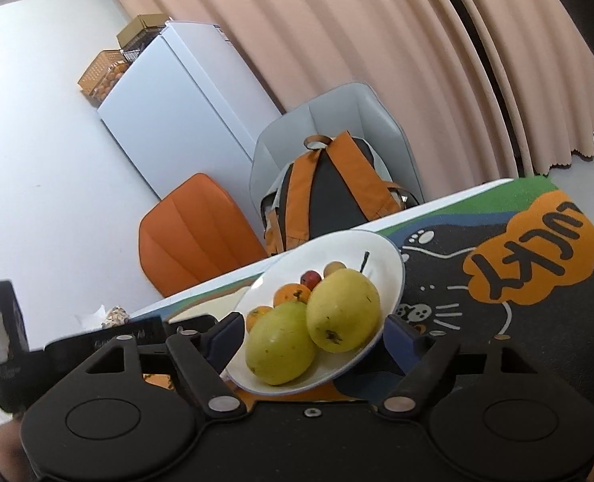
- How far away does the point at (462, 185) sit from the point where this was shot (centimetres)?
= 134.1
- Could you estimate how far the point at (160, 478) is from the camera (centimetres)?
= 3.4
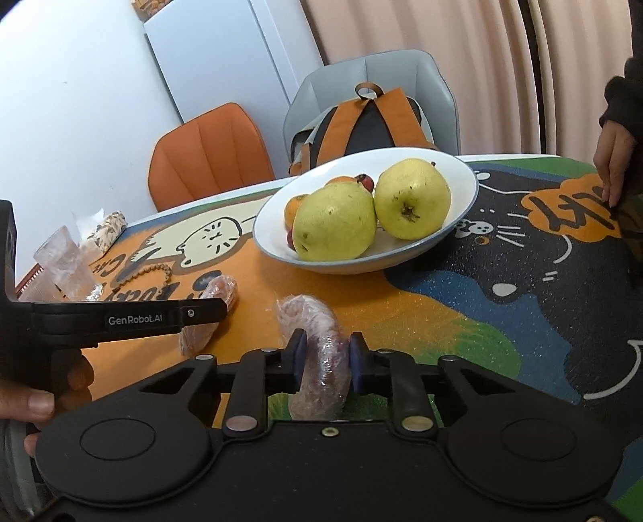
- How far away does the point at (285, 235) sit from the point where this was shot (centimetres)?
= 27.7
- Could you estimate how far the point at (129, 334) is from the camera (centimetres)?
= 12.3
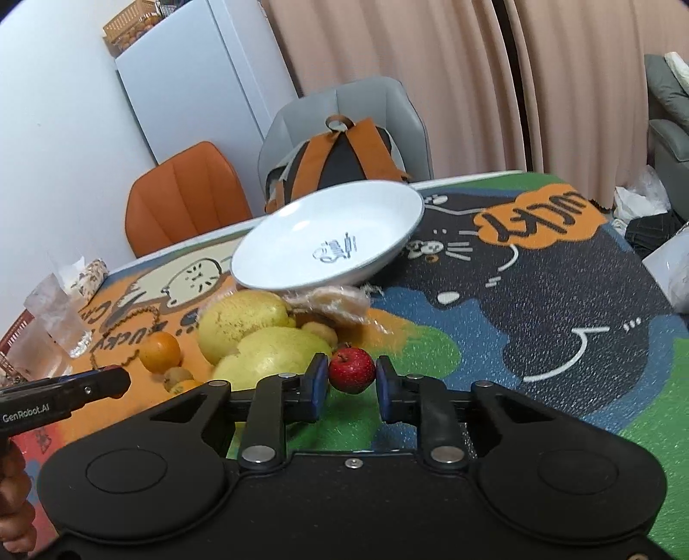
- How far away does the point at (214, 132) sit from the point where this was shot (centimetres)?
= 98.8
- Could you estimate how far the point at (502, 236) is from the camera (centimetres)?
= 28.5
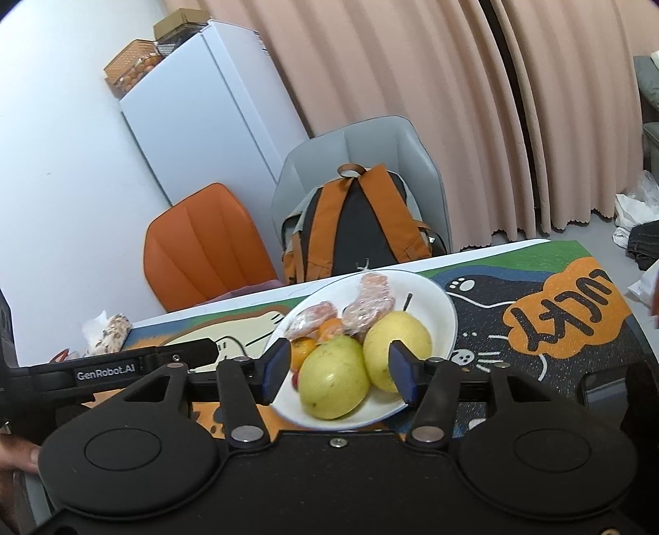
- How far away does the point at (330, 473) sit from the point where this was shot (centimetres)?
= 4.6
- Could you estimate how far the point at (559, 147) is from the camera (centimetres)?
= 110.0
